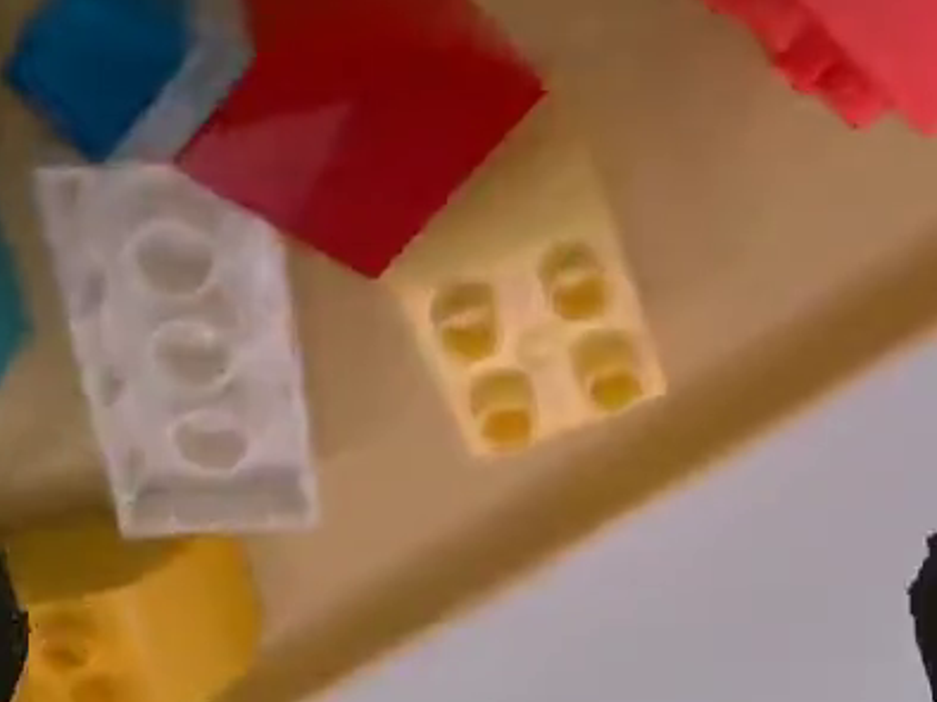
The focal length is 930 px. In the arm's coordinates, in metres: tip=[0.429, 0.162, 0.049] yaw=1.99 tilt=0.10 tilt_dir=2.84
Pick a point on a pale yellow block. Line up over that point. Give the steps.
Pale yellow block: pixel (529, 327)
Spot straight below the gripper: (449, 355)
Gap right in the image ≈ 0.012 m
Gap up in the image ≈ 0.005 m
Image right, in the arm's axes = (cos(yaw), sin(yaw)) = (cos(1.99), sin(1.99)) = (-0.407, 0.913)
Image up, in the arm's axes = (-sin(yaw), cos(yaw)) = (-0.913, -0.407)
Move = gap right × image right + gap up × image up = 0.012 × (-0.407, 0.913) + 0.005 × (-0.913, -0.407) = (-0.009, 0.009) m
Goal = tip + move = (0.429, 0.162) + (-0.009, 0.009) = (0.420, 0.171) m
Length of the move = √((-0.009)² + 0.009²) = 0.013 m
Already lined up (within 0.02 m)? 0.013 < 0.02, so yes
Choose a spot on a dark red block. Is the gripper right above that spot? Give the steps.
Dark red block: pixel (365, 113)
Spot straight below the gripper: (449, 355)
Gap right in the image ≈ -0.010 m
Gap up in the image ≈ 0.042 m
Image right, in the arm's axes = (cos(yaw), sin(yaw)) = (cos(1.99), sin(1.99)) = (-0.407, 0.913)
Image up, in the arm's axes = (-sin(yaw), cos(yaw)) = (-0.913, -0.407)
Move = gap right × image right + gap up × image up = -0.010 × (-0.407, 0.913) + 0.042 × (-0.913, -0.407) = (-0.034, -0.026) m
Goal = tip + move = (0.429, 0.162) + (-0.034, -0.026) = (0.395, 0.136) m
Length of the move = √((-0.034)² + (-0.026)²) = 0.043 m
Lined up (within 0.02 m)? 0.043 ≥ 0.02, so no
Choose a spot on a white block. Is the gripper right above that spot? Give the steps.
White block: pixel (179, 362)
Spot straight below the gripper: (449, 355)
Gap right in the image ≈ -0.042 m
Gap up in the image ≈ -0.002 m
Image right, in the arm's axes = (cos(yaw), sin(yaw)) = (cos(1.99), sin(1.99)) = (-0.407, 0.913)
Image up, in the arm's axes = (-sin(yaw), cos(yaw)) = (-0.913, -0.407)
Move = gap right × image right + gap up × image up = -0.042 × (-0.407, 0.913) + (-0.002) × (-0.913, -0.407) = (0.019, -0.038) m
Goal = tip + move = (0.429, 0.162) + (0.019, -0.038) = (0.448, 0.124) m
Length of the move = √(0.019² + (-0.038)²) = 0.042 m
Lined up (within 0.02 m)? 0.042 ≥ 0.02, so no
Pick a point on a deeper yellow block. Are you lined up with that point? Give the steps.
Deeper yellow block: pixel (165, 627)
Spot straight below the gripper: (449, 355)
Gap right in the image ≈ -0.050 m
Gap up in the image ≈ -0.052 m
Image right, in the arm's axes = (cos(yaw), sin(yaw)) = (cos(1.99), sin(1.99)) = (-0.407, 0.913)
Image up, in the arm's axes = (-sin(yaw), cos(yaw)) = (-0.913, -0.407)
Move = gap right × image right + gap up × image up = -0.050 × (-0.407, 0.913) + (-0.052) × (-0.913, -0.407) = (0.068, -0.024) m
Goal = tip + move = (0.429, 0.162) + (0.068, -0.024) = (0.497, 0.138) m
Length of the move = √(0.068² + (-0.024)²) = 0.072 m
Lined up (within 0.02 m)? 0.072 ≥ 0.02, so no
